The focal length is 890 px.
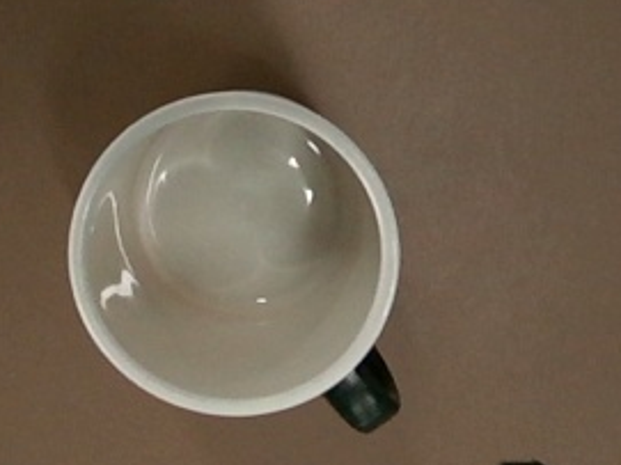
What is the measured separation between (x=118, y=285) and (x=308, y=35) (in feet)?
0.37

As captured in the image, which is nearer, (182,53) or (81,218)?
(81,218)

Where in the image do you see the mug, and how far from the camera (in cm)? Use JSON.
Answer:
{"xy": [234, 253], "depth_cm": 33.9}

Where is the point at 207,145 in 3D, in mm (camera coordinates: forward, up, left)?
(330, 33, 38)

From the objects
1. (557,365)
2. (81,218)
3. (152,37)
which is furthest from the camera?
(557,365)

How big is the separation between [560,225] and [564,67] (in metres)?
0.06

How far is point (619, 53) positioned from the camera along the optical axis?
32.9cm

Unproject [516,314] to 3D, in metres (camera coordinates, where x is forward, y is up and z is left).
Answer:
(0.349, -0.031, -0.080)

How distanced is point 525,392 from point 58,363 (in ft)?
0.60

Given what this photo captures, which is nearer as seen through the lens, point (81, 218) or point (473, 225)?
point (81, 218)

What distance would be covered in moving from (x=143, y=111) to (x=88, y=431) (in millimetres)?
128

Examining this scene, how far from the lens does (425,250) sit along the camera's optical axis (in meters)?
0.34

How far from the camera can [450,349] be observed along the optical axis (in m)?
0.35

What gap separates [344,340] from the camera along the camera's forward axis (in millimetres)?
268

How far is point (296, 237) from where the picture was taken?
339 millimetres

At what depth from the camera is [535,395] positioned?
355 mm

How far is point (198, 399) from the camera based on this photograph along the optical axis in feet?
0.87

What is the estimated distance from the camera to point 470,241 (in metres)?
0.34
